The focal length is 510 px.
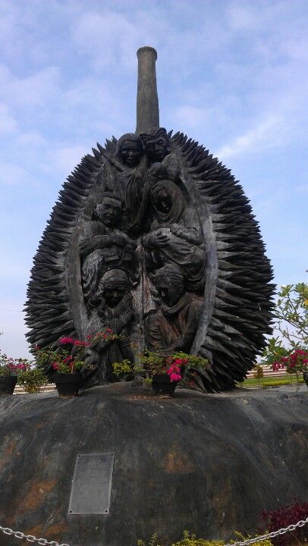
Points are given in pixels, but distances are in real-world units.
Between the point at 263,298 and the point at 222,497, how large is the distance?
3.14m

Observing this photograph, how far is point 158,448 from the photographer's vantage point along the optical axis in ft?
14.5

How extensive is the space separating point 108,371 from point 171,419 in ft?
6.93

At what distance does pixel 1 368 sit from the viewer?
7.00 m

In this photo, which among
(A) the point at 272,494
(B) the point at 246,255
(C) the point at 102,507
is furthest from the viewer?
(B) the point at 246,255

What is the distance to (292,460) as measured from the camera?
5.25 m

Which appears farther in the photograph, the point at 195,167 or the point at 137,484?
the point at 195,167

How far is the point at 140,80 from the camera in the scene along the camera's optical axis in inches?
394

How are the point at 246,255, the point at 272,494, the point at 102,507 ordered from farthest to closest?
the point at 246,255
the point at 272,494
the point at 102,507

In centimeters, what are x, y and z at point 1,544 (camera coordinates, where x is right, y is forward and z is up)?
(-125, 416, -223)

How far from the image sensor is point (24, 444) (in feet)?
15.5

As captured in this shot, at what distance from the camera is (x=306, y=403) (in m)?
6.24

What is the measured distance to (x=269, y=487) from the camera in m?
4.79

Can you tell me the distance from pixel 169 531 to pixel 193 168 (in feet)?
16.5

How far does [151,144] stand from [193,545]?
5617 mm

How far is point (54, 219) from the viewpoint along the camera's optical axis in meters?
8.00

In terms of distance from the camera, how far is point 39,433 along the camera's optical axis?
4.76m

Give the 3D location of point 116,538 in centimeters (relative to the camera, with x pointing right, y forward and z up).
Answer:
(-29, 393, -206)

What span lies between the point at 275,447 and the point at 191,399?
3.22 ft

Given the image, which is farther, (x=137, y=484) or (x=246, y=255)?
(x=246, y=255)

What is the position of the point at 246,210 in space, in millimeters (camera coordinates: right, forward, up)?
(1359, 7410, 915)

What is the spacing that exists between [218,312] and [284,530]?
308 centimetres

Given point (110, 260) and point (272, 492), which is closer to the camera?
point (272, 492)
